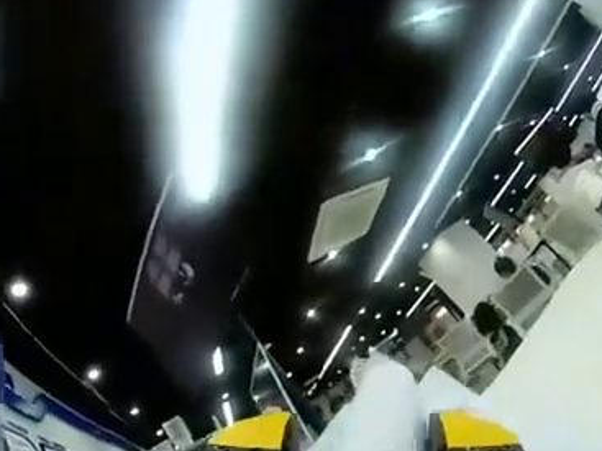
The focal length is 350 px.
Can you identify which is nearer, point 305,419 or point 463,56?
point 305,419

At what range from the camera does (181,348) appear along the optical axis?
3.019ft

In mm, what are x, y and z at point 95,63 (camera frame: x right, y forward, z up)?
(-1204, 1560, 936)

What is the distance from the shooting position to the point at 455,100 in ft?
10.872

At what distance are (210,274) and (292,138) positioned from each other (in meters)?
2.065

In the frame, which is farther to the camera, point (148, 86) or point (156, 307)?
point (148, 86)

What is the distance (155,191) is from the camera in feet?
7.687

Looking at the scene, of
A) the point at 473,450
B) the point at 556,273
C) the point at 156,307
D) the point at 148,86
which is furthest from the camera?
the point at 556,273

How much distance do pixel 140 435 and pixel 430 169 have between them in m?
5.296

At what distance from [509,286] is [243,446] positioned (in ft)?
9.397

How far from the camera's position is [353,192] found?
3.238 m

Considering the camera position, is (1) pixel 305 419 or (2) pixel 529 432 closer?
(2) pixel 529 432

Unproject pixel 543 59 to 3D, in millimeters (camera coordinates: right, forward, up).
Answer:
(3278, 3614, 2517)

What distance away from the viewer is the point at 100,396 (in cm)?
325.1

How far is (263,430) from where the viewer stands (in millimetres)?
89

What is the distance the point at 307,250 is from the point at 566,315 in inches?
122.73

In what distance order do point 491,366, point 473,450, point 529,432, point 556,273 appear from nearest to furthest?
point 473,450 → point 529,432 → point 556,273 → point 491,366

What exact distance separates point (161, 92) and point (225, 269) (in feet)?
5.328

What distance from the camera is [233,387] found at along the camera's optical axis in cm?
431.9

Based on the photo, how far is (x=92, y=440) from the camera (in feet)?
8.605

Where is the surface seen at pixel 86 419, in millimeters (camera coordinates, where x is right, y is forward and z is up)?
(-2492, 2820, -1975)

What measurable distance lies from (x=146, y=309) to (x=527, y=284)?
261.6 cm

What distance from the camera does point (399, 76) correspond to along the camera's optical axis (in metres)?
2.792
